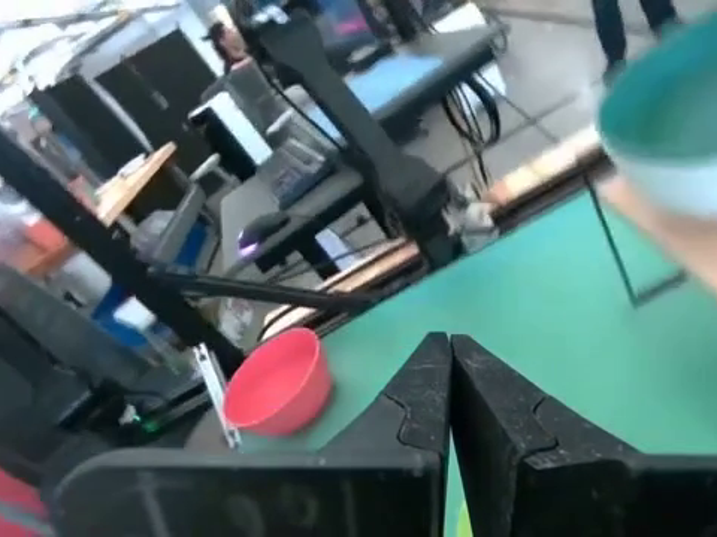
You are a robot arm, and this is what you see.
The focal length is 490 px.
So which is further, the spot at pixel (541, 327) or the spot at pixel (199, 118)?
the spot at pixel (199, 118)
So which is further, the spot at pixel (73, 29) or the spot at pixel (430, 252)?
the spot at pixel (73, 29)
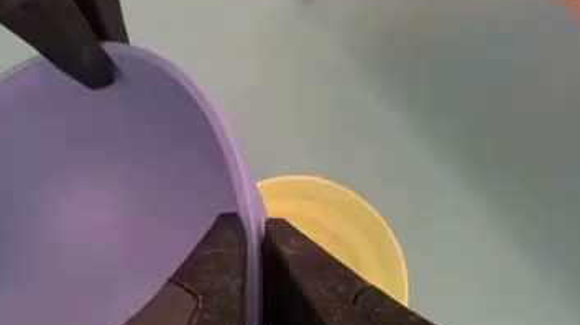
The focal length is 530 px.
So which is further, the spot at pixel (212, 307) or the spot at pixel (434, 5)?
the spot at pixel (434, 5)
So which is further, the spot at pixel (455, 242) or the spot at pixel (569, 119)?
the spot at pixel (569, 119)
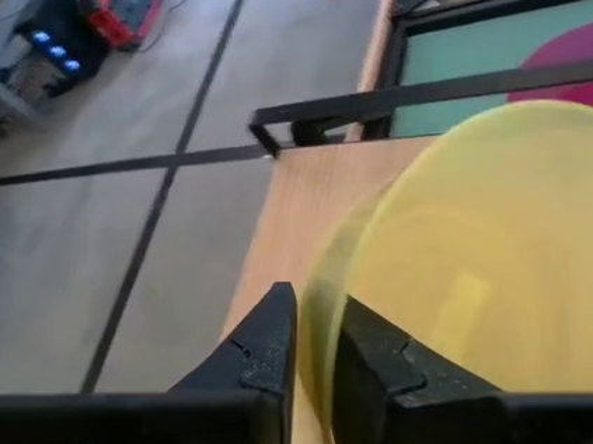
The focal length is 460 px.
So which is further, the spot at pixel (212, 39) or the spot at pixel (433, 6)?
the spot at pixel (212, 39)
So which is further, the spot at pixel (160, 81) or the spot at pixel (436, 262)?
the spot at pixel (160, 81)
